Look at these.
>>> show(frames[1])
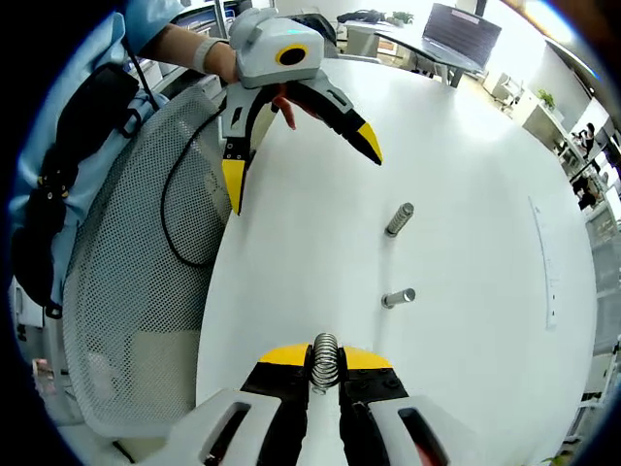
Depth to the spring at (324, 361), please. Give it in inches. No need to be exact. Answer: 4
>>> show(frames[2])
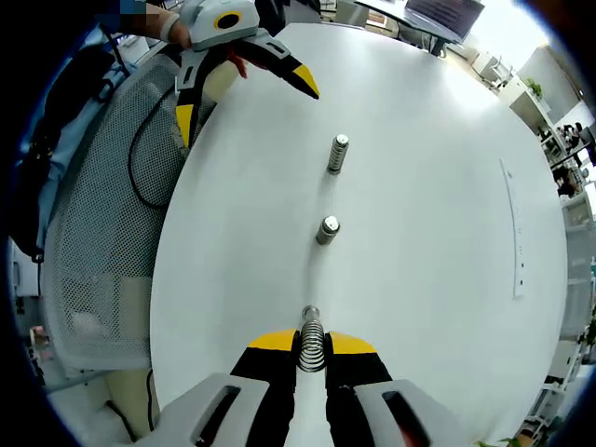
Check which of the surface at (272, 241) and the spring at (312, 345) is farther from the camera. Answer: surface at (272, 241)
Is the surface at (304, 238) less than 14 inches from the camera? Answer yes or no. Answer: Yes.
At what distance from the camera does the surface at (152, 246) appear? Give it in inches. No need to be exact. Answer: 9
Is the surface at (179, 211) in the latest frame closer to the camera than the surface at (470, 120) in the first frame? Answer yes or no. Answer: Yes.
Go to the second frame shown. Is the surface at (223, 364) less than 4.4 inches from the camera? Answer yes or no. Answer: No.
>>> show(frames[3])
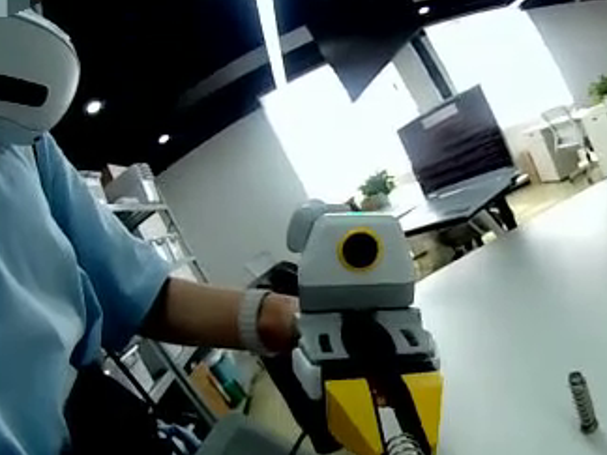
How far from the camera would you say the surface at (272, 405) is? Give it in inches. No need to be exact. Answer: 103
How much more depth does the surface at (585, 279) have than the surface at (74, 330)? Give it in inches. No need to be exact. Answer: 7
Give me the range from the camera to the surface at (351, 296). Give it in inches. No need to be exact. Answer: 10
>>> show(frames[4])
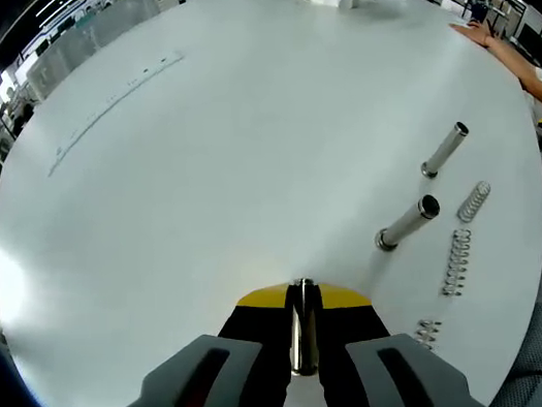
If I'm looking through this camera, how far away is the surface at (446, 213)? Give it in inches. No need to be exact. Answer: 5
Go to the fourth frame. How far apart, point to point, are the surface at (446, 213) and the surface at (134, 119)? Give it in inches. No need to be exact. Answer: 13
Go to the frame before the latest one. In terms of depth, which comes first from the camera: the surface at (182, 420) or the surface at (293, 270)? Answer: surface at (293, 270)
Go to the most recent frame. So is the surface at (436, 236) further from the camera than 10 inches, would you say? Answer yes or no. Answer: No.
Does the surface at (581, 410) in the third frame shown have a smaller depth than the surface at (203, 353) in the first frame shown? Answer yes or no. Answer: No.
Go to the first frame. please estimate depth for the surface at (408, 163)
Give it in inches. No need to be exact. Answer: 11
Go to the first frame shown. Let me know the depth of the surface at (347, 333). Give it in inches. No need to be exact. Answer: 8
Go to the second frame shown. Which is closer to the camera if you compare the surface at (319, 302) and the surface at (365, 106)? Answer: surface at (319, 302)
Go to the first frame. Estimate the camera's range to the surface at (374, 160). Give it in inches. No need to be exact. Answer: 8
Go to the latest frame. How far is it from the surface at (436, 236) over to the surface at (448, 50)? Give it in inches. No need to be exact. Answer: 19
